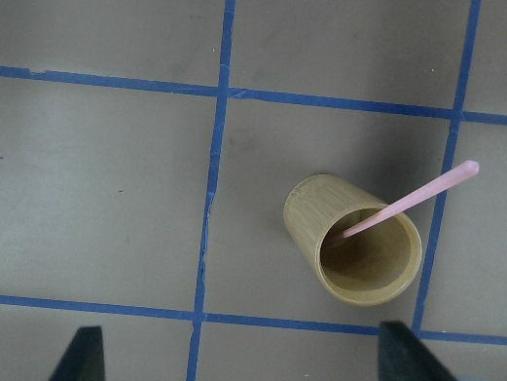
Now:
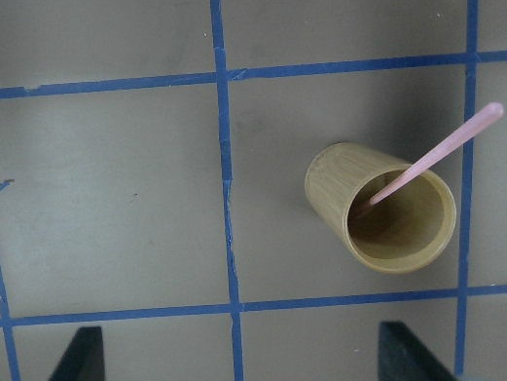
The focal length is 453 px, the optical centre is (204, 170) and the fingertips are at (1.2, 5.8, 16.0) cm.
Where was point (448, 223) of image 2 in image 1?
[412, 266]
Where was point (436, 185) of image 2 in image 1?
[407, 228]
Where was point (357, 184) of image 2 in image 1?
[335, 216]
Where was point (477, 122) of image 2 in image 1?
[453, 175]
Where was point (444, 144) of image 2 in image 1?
[421, 191]
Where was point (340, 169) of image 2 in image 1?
[320, 198]
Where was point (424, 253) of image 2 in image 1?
[386, 291]
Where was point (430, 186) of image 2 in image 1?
[401, 228]
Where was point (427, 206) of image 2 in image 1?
[395, 246]
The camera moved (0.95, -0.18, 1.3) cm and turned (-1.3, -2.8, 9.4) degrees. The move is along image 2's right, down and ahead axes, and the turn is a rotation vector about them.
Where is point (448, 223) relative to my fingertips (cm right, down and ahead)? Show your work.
Same point in image 1: (412, 266)
Lens distortion: small
With the camera's turn undone = (412, 266) rotated by (1.3, 2.8, -9.4) degrees = (451, 220)
Disparity in x = 451 - 448 = 3 px, too small to triangulate
Depth ~ 32.8 cm
Right of the camera = (x - centre x) * depth / focal length = (448 - 204) * 32.8 / 453 = 17.7 cm
Down from the camera = (y - centre y) * depth / focal length = (223 - 170) * 32.8 / 453 = 3.8 cm
From the fingertips = (right, down, depth) - fingertips = (17.7, 3.8, 32.8) - (1.2, 5.8, 16.0) = (16.5, -2.0, 16.8) cm
If I closed now, would that point be between the fingertips? no
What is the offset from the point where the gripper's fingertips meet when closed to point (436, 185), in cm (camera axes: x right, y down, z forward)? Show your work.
Same point in image 1: (407, 228)
Lens distortion: small
With the camera's turn undone = (407, 228) rotated by (1.3, 2.8, -9.4) degrees = (440, 182)
Disparity in x = 440 - 436 = 4 px, too small to triangulate
Depth ~ 32.7 cm
Right of the camera = (x - centre x) * depth / focal length = (436 - 204) * 32.7 / 453 = 16.7 cm
Down from the camera = (y - centre y) * depth / focal length = (185 - 170) * 32.7 / 453 = 1.1 cm
From the fingertips = (right, down, depth) - fingertips = (16.7, 1.1, 32.7) - (1.2, 5.8, 16.0) = (15.5, -4.7, 16.7) cm
If I closed now, would that point be between the fingertips? no
